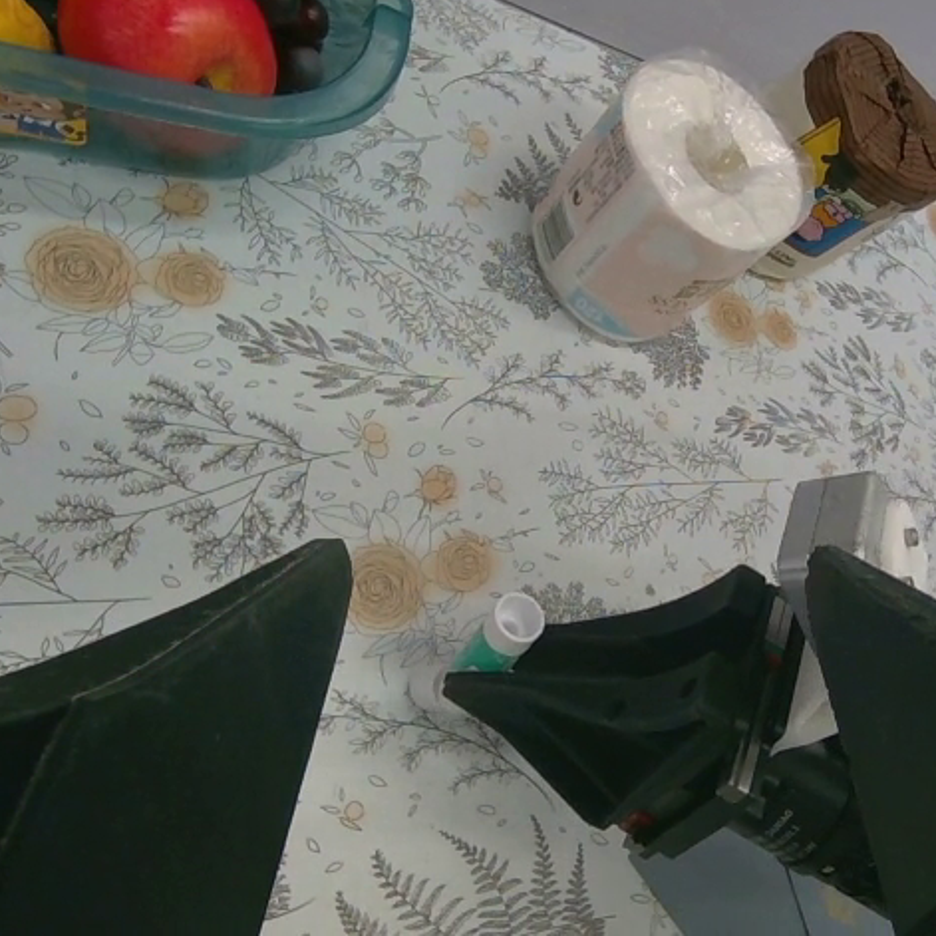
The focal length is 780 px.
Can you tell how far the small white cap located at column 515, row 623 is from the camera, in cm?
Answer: 28.6 centimetres
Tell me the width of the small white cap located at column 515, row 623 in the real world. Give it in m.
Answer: 0.018 metres
